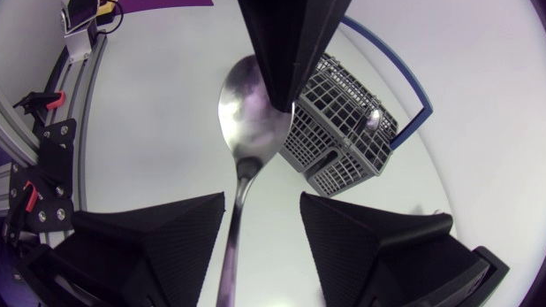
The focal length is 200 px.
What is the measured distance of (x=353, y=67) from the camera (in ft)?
1.965

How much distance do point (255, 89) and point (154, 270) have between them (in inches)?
4.01

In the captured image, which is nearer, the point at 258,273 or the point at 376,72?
the point at 258,273

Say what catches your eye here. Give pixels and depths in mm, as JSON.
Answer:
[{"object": "spoon", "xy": [249, 107], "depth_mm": 114}]

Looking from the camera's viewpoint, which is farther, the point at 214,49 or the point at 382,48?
the point at 214,49

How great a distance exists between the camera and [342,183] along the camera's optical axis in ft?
0.883

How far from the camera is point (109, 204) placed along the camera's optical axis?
0.196 meters

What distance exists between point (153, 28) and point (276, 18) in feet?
1.657

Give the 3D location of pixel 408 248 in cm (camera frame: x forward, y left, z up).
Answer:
(4.3, -3.9, -2.8)

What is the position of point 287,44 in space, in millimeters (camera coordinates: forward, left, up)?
(72, -6, 43)

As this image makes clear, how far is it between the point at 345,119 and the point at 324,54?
0.484ft

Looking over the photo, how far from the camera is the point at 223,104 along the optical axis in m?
0.114

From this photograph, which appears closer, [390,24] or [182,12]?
[182,12]

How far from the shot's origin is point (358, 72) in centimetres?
59.0

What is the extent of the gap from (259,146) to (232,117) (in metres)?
0.023

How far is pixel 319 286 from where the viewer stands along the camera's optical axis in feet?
0.815

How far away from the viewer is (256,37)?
7.8 cm

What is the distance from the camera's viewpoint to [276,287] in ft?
0.753
